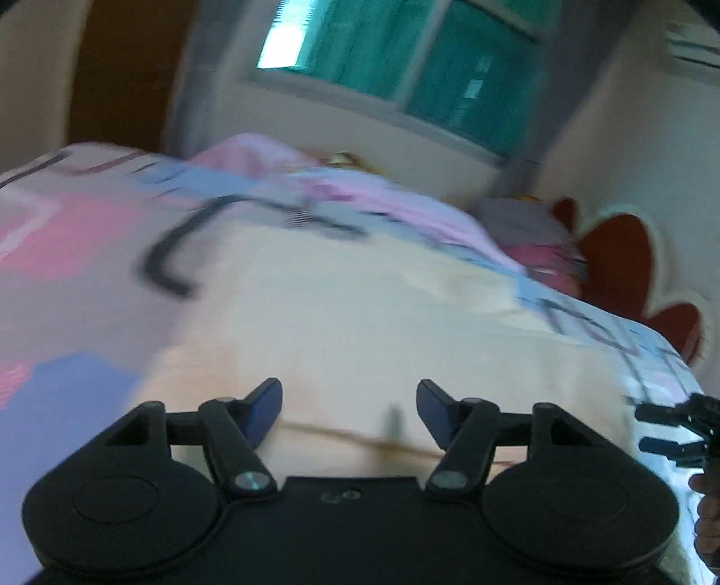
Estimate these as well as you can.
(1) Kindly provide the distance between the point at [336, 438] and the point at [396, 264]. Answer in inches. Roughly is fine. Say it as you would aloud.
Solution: Nine inches
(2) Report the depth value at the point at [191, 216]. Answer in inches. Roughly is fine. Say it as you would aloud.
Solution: Fourteen inches
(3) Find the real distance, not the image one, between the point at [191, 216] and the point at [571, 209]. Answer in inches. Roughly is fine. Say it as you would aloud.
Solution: Eighty inches
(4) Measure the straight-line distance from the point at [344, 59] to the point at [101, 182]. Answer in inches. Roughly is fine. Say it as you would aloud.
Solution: Sixty-five inches
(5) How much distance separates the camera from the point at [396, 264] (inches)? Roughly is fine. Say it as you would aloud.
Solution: Fifteen inches
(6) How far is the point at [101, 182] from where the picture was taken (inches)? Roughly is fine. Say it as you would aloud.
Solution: Fourteen inches
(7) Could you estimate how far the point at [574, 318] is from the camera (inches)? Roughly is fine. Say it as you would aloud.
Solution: Twenty-three inches
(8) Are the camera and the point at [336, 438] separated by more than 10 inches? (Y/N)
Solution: N
